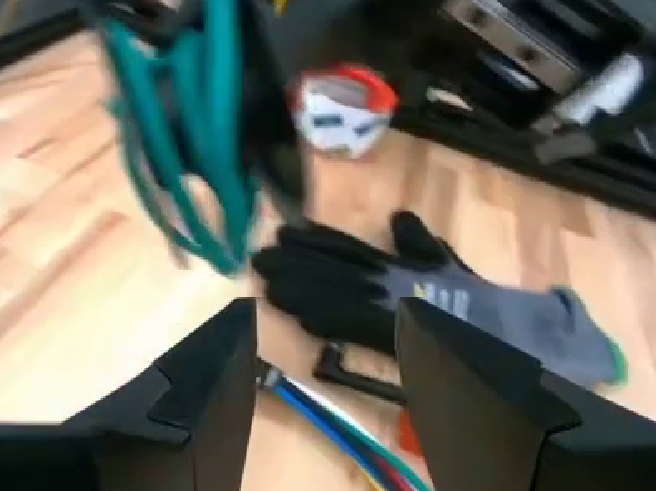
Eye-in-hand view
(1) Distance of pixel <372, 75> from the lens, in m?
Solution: 0.524 m or so.
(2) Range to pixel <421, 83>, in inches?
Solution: That's 22.3 in.
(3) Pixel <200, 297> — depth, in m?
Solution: Maybe 0.332 m.
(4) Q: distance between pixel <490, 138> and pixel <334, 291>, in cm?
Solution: They're about 32.5 cm apart.
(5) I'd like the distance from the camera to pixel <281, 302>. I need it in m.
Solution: 0.340 m or so.
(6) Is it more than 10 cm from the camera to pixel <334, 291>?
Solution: yep
